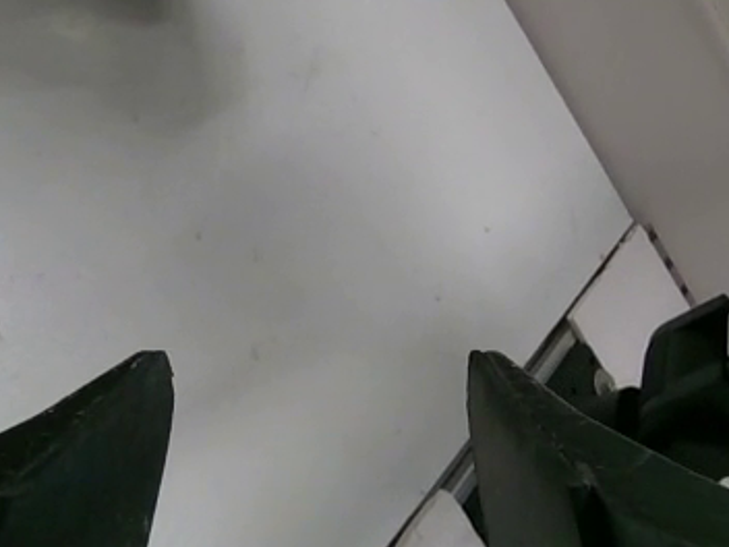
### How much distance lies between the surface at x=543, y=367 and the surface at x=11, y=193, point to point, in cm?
36.2 cm

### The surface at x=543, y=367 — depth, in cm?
55.1 cm

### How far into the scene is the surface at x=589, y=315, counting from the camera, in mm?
612 mm

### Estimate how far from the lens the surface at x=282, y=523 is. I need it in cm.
35.6 cm

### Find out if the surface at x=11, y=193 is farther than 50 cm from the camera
no

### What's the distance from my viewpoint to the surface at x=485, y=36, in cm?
66.7 cm

